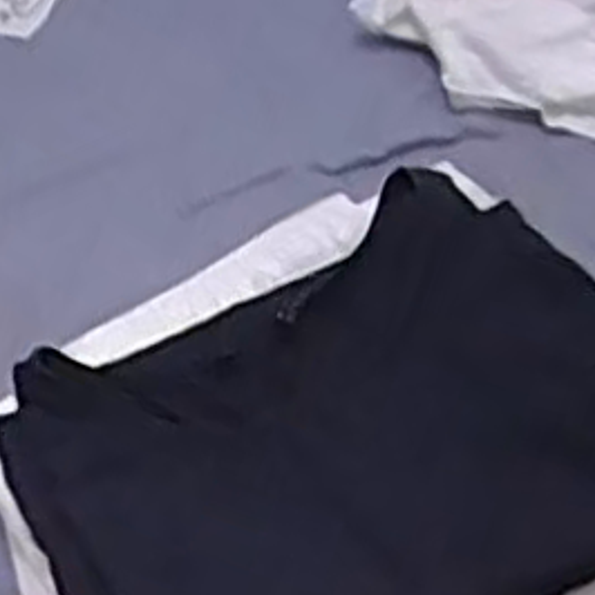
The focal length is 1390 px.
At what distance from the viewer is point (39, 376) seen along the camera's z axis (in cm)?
66.9

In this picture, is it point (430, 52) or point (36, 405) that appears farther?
point (430, 52)

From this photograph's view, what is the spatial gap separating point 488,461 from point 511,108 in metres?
0.31

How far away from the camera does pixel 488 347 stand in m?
0.68

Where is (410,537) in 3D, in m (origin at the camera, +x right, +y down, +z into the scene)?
(0.051, 0.108, 0.621)

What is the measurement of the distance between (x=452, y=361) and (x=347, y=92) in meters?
0.27

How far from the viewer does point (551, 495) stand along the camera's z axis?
618 millimetres

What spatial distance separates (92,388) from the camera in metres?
0.67

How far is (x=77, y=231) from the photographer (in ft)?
2.70

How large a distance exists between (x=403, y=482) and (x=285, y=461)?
57 mm

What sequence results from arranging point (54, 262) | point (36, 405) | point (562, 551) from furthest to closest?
point (54, 262) > point (36, 405) > point (562, 551)

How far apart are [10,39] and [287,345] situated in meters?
0.37

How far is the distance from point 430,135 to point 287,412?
0.27 metres

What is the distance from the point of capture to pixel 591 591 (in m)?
0.60

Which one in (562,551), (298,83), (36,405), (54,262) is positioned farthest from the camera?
(298,83)

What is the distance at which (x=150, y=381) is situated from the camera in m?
0.68

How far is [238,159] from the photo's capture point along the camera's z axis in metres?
0.86

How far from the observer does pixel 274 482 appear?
0.64m

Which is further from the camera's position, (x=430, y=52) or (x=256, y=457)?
(x=430, y=52)

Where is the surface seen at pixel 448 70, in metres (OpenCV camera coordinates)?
(0.095, -0.143, 0.878)

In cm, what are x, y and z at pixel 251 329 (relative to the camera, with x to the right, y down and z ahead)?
(-2.3, 1.6, 69.8)

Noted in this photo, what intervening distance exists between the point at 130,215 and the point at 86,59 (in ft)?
0.54
